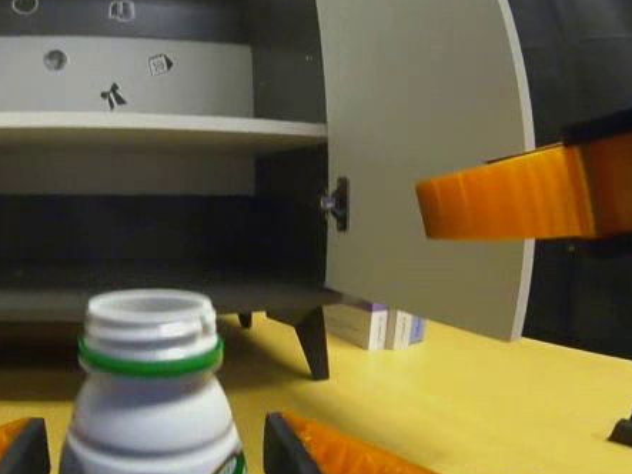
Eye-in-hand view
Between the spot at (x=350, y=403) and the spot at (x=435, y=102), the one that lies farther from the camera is the spot at (x=350, y=403).
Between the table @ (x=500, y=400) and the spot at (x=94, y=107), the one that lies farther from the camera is the spot at (x=94, y=107).
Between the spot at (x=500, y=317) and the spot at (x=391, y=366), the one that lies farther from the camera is the spot at (x=391, y=366).
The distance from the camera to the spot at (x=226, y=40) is 715 millimeters.
